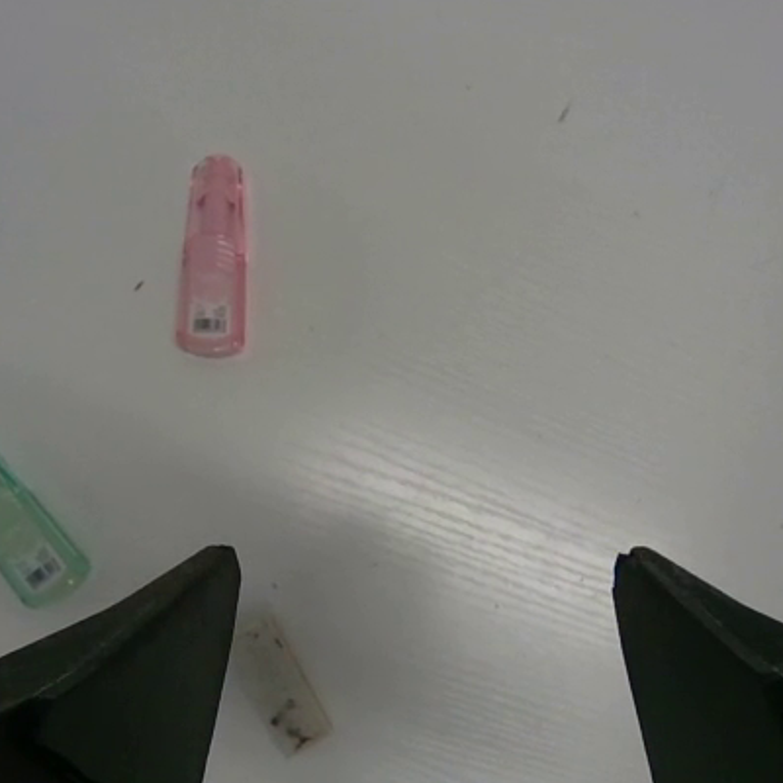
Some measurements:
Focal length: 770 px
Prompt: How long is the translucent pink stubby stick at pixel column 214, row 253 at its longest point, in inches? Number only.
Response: 3.4

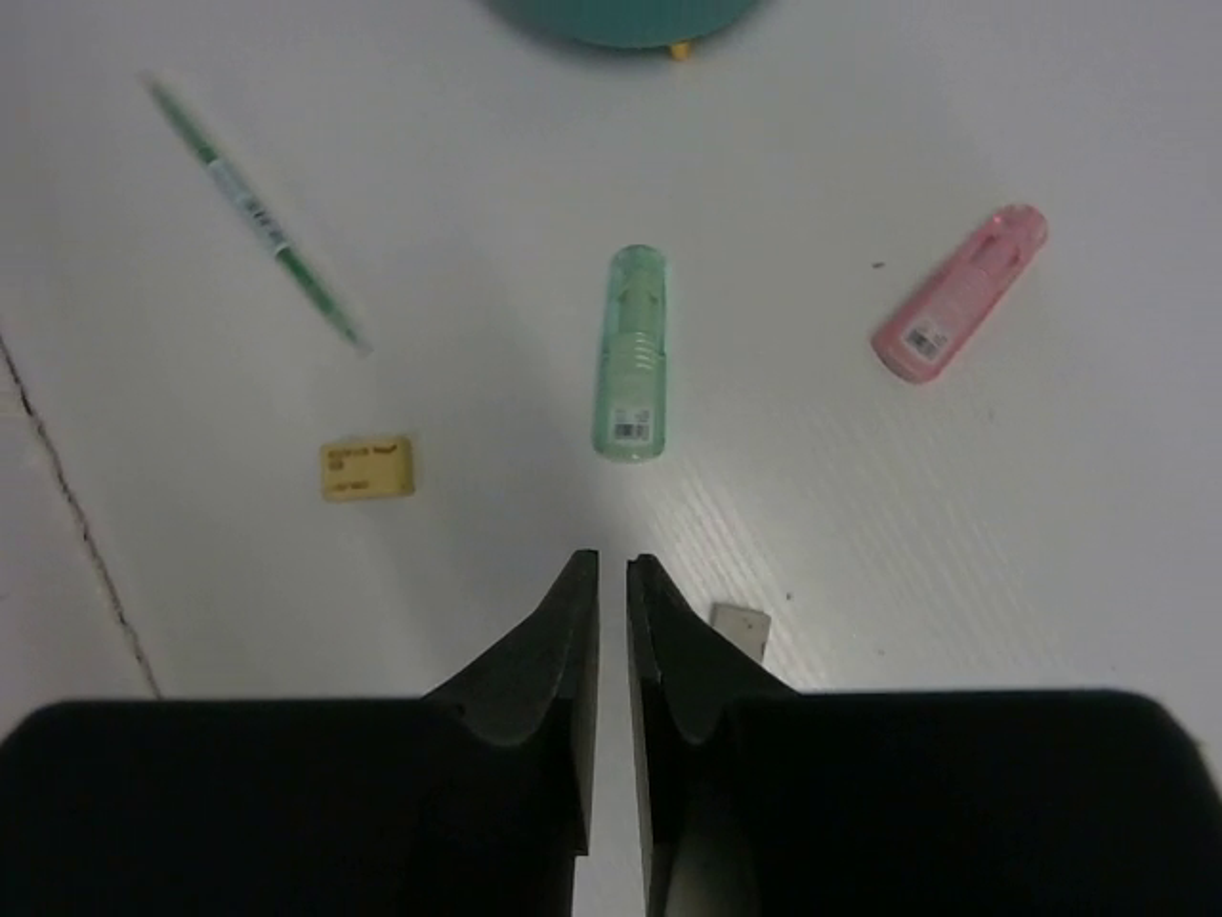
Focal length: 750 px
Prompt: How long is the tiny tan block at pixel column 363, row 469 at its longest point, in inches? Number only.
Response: 1.3

